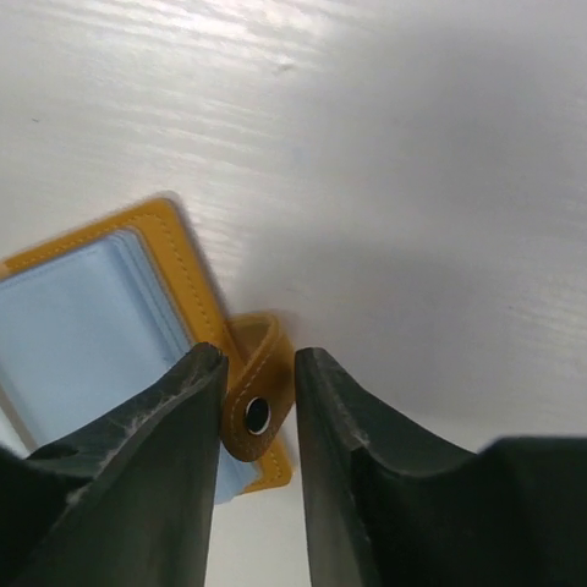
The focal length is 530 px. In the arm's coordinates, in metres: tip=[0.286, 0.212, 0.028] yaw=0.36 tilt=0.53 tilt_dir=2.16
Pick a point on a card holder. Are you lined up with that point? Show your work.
Card holder: at (49, 335)
Where the gripper would land: (258, 355)
Gap right in the image ≈ -0.070 m
Gap up in the image ≈ -0.006 m (measured parallel to the ground, though from here the point appears above the landing spot)
Image right, in the arm's axes = (cos(yaw), sin(yaw)) = (cos(0.36), sin(0.36)) = (0.936, 0.352)
Image up, in the arm's axes = (-sin(yaw), cos(yaw)) = (-0.352, 0.936)
Move = gap right · image right + gap up · image up = -0.070 · (0.936, 0.352) + (-0.006) · (-0.352, 0.936) = (-0.063, -0.030) m
Target = tip + move = (0.286, 0.212) + (-0.063, -0.030) = (0.223, 0.182) m
Distance to move = √((-0.063)² + (-0.030)²) = 0.070 m
Lined up (within 0.02 m)? 0.070 ≥ 0.02, so no
